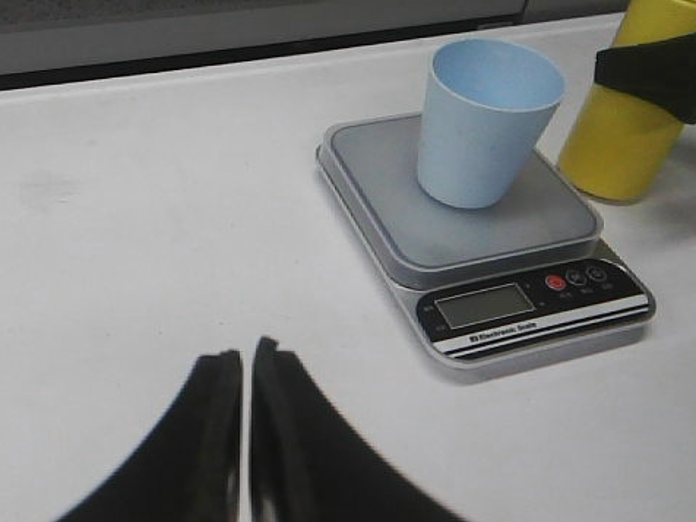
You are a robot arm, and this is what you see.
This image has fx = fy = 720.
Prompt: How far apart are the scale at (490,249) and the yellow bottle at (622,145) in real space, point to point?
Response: 137 mm

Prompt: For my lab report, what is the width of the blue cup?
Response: 65 mm

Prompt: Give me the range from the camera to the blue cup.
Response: 389 mm

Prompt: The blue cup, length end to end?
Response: 100 mm

